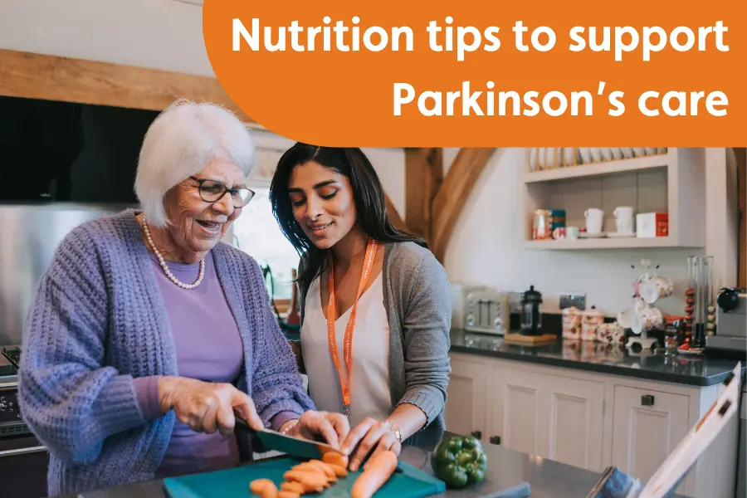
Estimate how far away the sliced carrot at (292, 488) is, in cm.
108.1
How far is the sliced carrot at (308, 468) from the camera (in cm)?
114.2
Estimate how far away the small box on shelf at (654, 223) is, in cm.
311.7
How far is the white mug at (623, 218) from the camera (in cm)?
326.7
